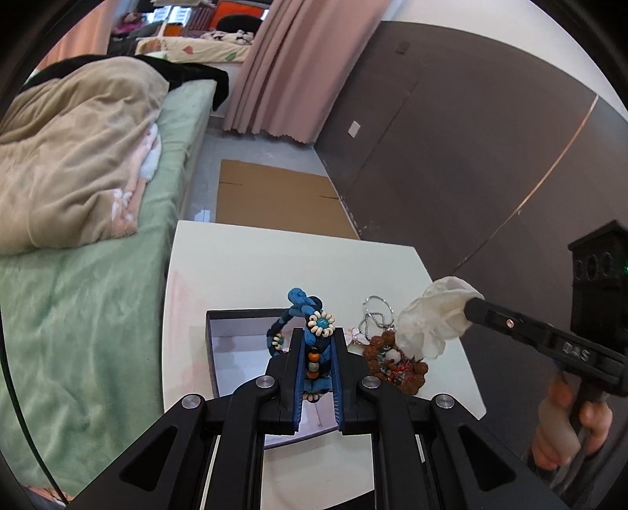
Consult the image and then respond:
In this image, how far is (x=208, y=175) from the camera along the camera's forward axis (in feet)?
3.44

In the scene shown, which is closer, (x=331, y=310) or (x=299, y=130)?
(x=331, y=310)

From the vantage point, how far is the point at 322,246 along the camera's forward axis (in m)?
0.37

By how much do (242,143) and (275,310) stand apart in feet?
4.94

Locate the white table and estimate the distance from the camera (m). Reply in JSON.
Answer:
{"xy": [275, 255], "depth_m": 0.320}

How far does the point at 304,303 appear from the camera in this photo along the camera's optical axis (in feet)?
0.43

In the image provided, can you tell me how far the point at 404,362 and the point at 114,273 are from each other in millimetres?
367

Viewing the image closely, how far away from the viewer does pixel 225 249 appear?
0.29 m

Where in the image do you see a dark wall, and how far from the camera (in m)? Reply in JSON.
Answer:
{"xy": [471, 137], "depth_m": 0.610}

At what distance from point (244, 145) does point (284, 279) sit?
138.7 cm

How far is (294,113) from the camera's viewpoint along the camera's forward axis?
137.0cm

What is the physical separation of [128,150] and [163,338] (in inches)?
13.62

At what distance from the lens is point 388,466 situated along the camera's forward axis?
4.4 cm

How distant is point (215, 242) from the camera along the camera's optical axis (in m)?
0.29

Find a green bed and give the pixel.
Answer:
[79,294]

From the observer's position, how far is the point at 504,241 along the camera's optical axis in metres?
0.55

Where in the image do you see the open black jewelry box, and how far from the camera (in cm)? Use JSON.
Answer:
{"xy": [243, 353], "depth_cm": 22.4}

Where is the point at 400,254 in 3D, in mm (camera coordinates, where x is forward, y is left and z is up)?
(440, -160, 34)

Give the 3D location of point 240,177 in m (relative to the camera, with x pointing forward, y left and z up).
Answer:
(1.133, 0.387, 0.492)

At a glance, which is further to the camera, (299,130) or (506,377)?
(299,130)

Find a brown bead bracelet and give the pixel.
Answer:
(397, 369)

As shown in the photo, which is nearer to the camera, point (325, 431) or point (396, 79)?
point (325, 431)

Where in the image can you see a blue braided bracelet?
(310, 326)
